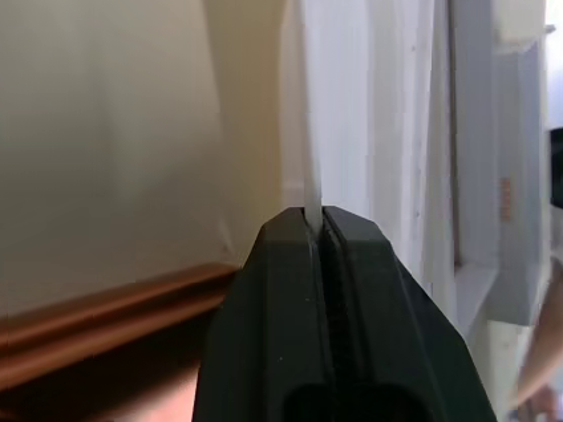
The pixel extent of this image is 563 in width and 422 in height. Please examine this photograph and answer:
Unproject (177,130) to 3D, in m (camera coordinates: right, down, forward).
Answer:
(-0.023, -0.018, 0.112)

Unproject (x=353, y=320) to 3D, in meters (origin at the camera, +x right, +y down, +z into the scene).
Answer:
(0.009, 0.013, 0.065)

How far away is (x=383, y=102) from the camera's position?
143mm

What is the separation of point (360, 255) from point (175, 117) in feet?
0.188

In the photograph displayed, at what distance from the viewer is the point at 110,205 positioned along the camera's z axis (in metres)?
0.098

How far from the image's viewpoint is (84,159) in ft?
0.309

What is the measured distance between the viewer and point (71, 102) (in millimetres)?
93

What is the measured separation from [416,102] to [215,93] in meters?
0.071

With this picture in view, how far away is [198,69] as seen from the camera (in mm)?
117

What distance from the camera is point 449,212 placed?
0.285 metres

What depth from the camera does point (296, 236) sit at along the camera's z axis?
0.077 metres

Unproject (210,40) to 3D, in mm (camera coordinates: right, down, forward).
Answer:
(-17, -40, 119)

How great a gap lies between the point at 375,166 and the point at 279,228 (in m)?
0.070

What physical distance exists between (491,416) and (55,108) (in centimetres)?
8.1

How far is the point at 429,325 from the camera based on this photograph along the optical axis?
0.069m

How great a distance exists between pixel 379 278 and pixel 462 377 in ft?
0.051

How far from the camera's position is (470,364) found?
6.6 cm
